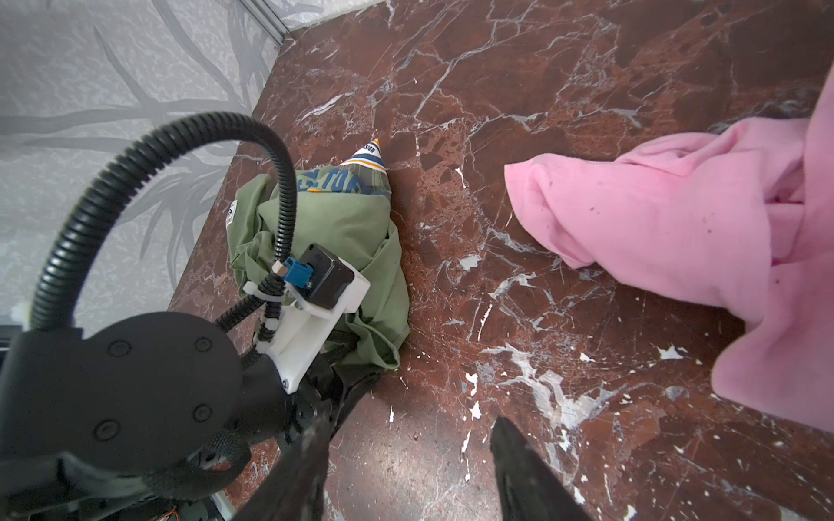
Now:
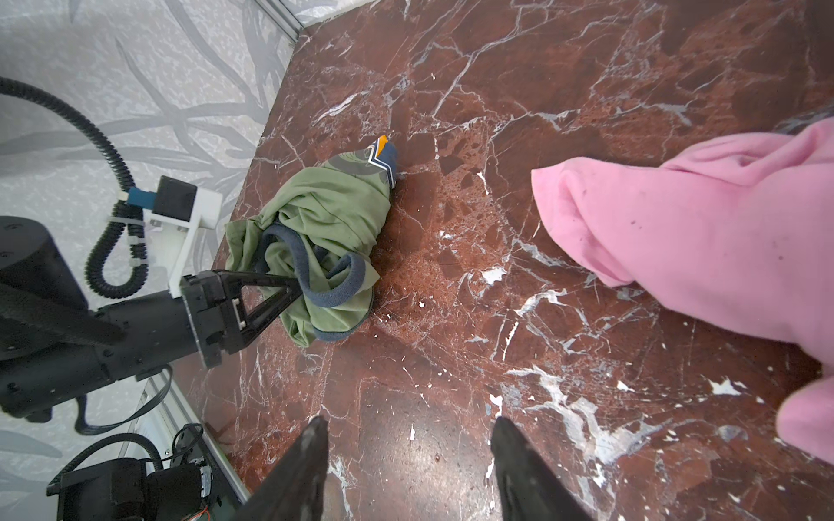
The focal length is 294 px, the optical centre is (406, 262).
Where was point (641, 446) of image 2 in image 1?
[601, 410]
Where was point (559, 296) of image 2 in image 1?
[529, 279]
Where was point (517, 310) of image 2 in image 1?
[492, 293]
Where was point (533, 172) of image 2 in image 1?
[506, 167]
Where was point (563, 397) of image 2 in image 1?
[533, 371]
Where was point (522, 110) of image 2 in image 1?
[497, 113]
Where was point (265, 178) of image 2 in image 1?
[246, 175]
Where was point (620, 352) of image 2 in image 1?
[582, 327]
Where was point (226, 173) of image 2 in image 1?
[205, 170]
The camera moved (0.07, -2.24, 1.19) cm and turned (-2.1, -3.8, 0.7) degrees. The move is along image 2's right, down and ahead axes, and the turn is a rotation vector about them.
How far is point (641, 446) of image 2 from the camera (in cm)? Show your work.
Match in image 1: (601, 410)
Lens distortion: small, but non-square pixels can throw off triangulation
Estimated depth ≈ 19.0 cm
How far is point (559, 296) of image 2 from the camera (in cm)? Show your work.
Match in image 1: (529, 279)
Lens distortion: small
Without the rotation = (529, 279) rotated by (2.1, 3.8, -0.7) degrees = (553, 267)
Parallax in y = 267 − 296 = -29 px
Pixels from centre = 267 − 262 = 5 px
Depth = (focal length × move down − pixels from centre × move ahead) / parallax = (294 × (-2.24) − 5 × 1.19) / (-29) = (-658.56 − 5.95) / (-29) = -664.51 / (-29) = 22.9 cm
